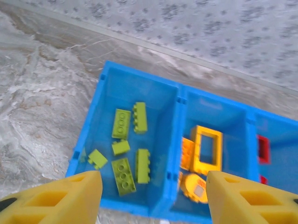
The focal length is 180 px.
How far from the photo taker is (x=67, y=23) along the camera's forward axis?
470 millimetres

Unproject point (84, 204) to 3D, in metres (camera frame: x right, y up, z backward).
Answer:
(-0.027, -0.037, -0.073)

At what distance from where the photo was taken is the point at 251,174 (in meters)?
0.322

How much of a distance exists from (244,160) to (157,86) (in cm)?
21.6

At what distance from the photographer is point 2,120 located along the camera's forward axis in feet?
1.142

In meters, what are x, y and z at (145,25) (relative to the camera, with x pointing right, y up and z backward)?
(-0.015, 0.229, -0.484)

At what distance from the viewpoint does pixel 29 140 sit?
34.8cm

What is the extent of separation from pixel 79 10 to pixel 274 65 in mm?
574

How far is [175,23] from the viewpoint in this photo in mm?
463

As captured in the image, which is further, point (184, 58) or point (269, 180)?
point (184, 58)

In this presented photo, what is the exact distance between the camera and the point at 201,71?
52.9 cm

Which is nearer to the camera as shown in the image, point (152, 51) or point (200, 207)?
point (200, 207)

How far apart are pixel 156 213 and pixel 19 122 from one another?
1.018ft

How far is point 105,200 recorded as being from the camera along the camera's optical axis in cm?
29.6

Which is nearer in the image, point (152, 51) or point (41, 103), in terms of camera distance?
point (41, 103)

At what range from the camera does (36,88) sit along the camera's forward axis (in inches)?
15.22

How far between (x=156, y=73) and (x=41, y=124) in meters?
0.292

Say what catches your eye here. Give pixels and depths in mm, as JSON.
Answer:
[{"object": "green legos", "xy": [123, 175], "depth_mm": 349}]
